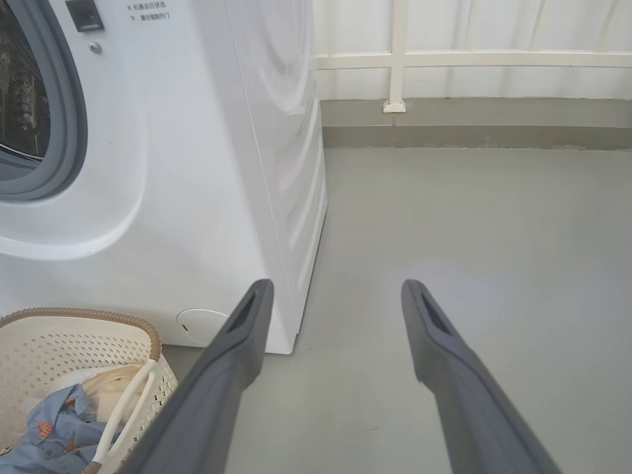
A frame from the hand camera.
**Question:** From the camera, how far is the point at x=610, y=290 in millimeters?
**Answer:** By my estimate, the point at x=610, y=290 is 535 mm from the camera.

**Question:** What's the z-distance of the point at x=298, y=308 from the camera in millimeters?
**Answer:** By my estimate, the point at x=298, y=308 is 509 mm from the camera.

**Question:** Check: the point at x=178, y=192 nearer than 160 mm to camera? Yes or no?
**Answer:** no

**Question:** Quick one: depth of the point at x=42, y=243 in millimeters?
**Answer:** The point at x=42, y=243 appears at a camera distance of 415 mm.

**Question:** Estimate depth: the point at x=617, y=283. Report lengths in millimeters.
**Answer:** In this image, the depth of the point at x=617, y=283 is roughly 544 mm.

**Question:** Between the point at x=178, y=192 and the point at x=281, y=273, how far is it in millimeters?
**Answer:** Measured point to point, the point at x=281, y=273 and the point at x=178, y=192 are 161 mm apart.

